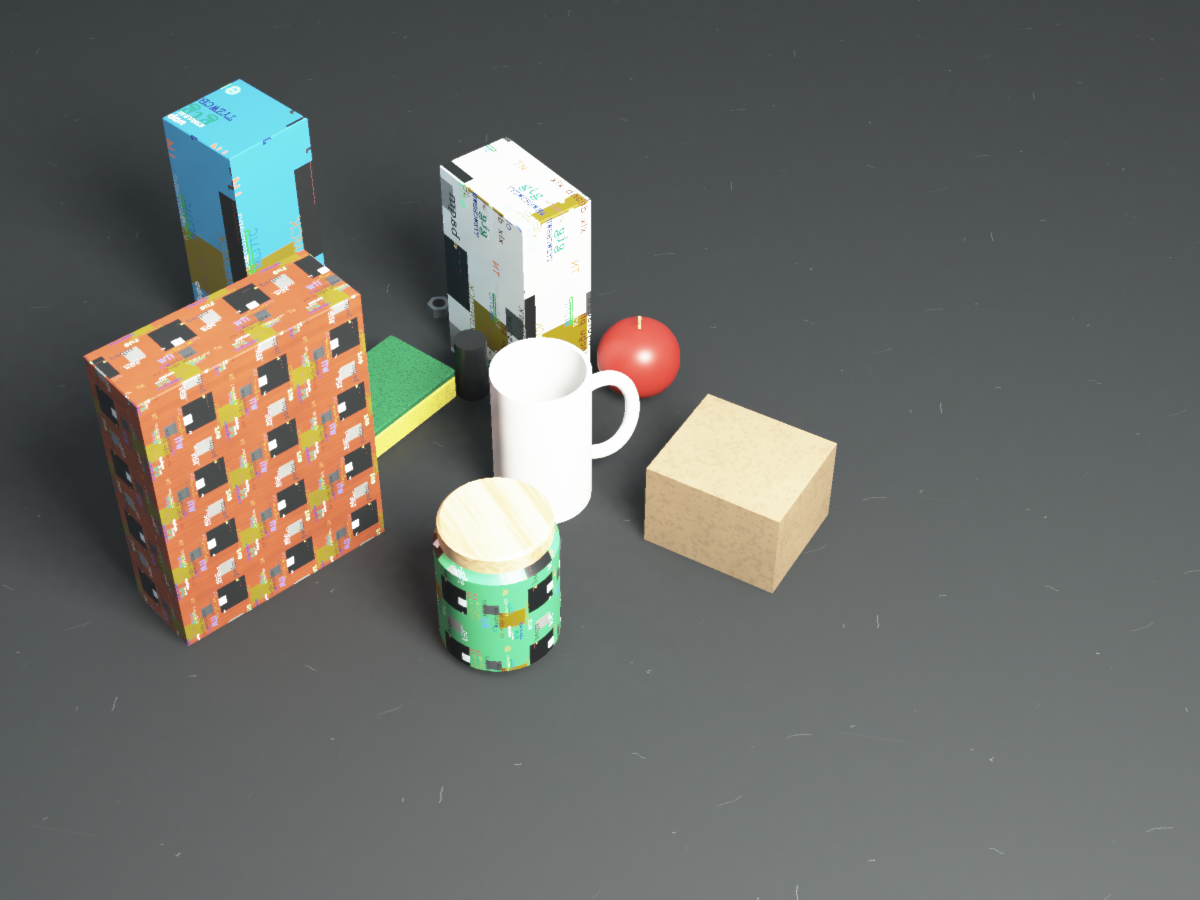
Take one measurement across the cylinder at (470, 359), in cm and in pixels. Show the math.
Physical size ~ 5.4 cm
Endpoints: (469, 329), (473, 400)
Apparent size = sqrt((473 - 469)**2 + (400 - 329)**2) = 71 px
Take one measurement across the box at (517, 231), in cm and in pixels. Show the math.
Physical size ~ 14.2 cm
Endpoints: (512, 141), (524, 338)
Apparent size = sqrt((524 - 512)**2 + (338 - 141)**2) = 197 px
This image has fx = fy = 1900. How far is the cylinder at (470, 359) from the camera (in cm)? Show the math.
Depth = focal length * physical size / apparent size = 1900 * 5.4 / 71 = 144.5 cm
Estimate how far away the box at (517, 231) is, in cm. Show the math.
Depth = focal length * physical size / apparent size = 1900 * 14.2 / 197 = 137.0 cm
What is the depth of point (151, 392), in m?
1.11
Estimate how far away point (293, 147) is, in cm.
134.0
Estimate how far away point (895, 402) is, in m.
1.42
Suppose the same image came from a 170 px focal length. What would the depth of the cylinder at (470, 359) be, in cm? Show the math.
Depth = focal length * physical size / apparent size = 170 * 5.4 / 71 = 12.9 cm
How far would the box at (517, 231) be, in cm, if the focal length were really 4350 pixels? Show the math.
Depth = focal length * physical size / apparent size = 4350 * 14.2 / 197 = 313.6 cm
